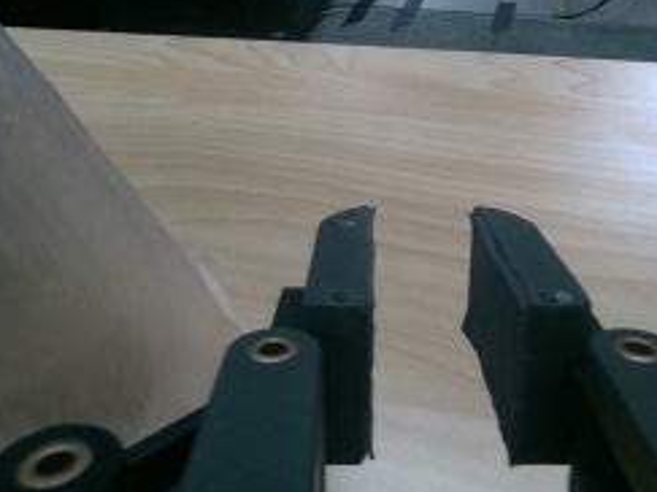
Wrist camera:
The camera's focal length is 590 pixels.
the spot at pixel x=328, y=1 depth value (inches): 63.5
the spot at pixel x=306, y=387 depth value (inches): 2.5
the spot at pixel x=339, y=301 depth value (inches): 3.1
